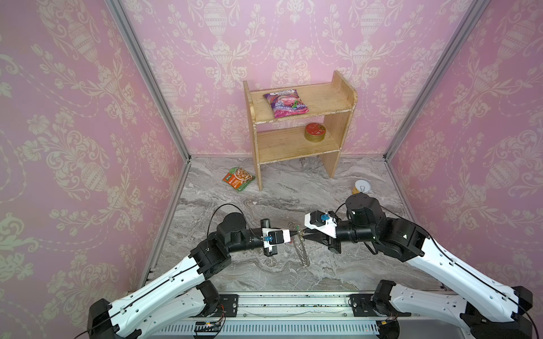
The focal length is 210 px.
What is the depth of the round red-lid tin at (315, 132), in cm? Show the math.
Real size ≈ 10.5 cm
Endpoints: (304, 132), (326, 132)
Apparent size = 326 − 304 = 22 px
Depth = focal length × real size / apparent size = 210 × 10.5 / 22 = 100.2 cm
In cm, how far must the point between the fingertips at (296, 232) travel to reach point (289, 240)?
11.1
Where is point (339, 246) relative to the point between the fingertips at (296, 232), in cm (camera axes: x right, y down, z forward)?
11.2, 2.2, -5.5
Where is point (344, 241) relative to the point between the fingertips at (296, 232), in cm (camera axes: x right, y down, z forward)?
11.8, 0.1, -8.1
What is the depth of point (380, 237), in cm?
48.1
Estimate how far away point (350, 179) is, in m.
1.132
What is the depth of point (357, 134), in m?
1.158
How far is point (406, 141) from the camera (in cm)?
111.7
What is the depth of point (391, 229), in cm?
47.5
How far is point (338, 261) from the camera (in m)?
0.847
